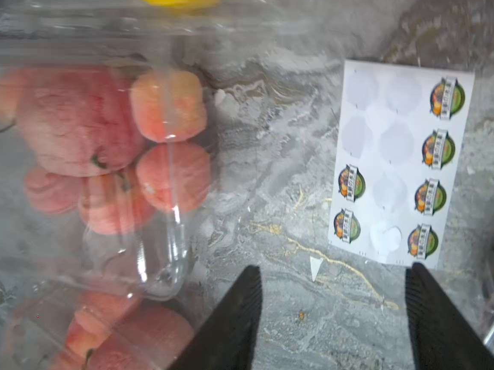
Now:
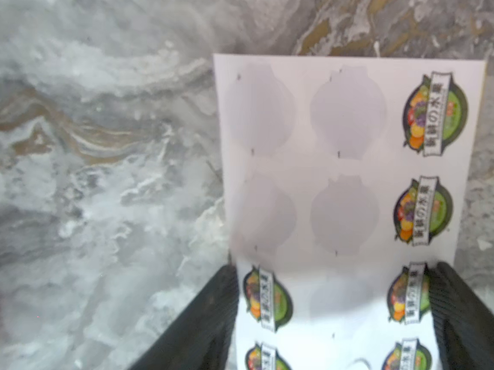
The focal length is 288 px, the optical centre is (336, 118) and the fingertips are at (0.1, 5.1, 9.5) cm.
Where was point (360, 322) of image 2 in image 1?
[398, 204]
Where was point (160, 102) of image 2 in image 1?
[314, 78]
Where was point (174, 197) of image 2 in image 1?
[312, 124]
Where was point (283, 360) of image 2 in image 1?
[356, 219]
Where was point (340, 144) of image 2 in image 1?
[398, 107]
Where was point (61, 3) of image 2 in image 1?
[281, 31]
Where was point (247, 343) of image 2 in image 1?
[336, 210]
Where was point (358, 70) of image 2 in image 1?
[410, 72]
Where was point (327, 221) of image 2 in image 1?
[388, 145]
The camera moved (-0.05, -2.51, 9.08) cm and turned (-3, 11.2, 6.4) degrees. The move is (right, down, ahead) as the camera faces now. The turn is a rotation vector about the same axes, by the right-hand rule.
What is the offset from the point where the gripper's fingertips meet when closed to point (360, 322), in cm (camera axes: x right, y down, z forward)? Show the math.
Same point in image 1: (398, 204)
Lens distortion: small
Corrected for the turn = (398, 204) rotated by (3, -11.2, -6.4) degrees = (348, 182)
Parallax in y = 182 - 322 = -140 px
Pixels from centre = 182 - 118 = 64 px
Depth = (focal length * move down - pixels from centre * move ahead) / parallax = (288 * (-2.51) - 64 * 9.08) / (-140) = (-722.88 - 581.12) / (-140) = -1304 / (-140) = 9.3 cm
Right of the camera: about 0.8 cm
Down from the camera: about 6.2 cm
From the fingertips = (right, down, depth) - fingertips = (0.8, 6.2, 9.3) - (0.1, 5.1, 9.5) = (0.7, 1.1, -0.2) cm
Between the fingers? yes
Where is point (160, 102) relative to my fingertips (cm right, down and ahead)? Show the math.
Same point in image 1: (314, 78)
Lens distortion: small
Corrected for the turn = (314, 78) rotated by (3, -11.2, -6.4) degrees = (250, 67)
Parallax in x = 250 - 160 = 90 px
Pixels from centre = 250 - 336 = -86 px
Depth = (focal length * move right - pixels from centre * move ahead) / parallax = (288 * (-0.05) - (-86) * 9.08) / 90 = (-14.4 - (-780.88)) / 90 = 766.48 / 90 = 8.5 cm
Right of the camera = (x - centre x) * depth / focal length = (160 - 336) * 8.5 / 288 = -5.2 cm
Down from the camera = (y - centre y) * depth / focal length = (102 - 118) * 8.5 / 288 = -0.5 cm
From the fingertips = (right, down, depth) - fingertips = (-5.2, -0.5, 8.5) - (0.1, 5.1, 9.5) = (-5.3, -5.6, -1.0) cm
Between the fingers? no
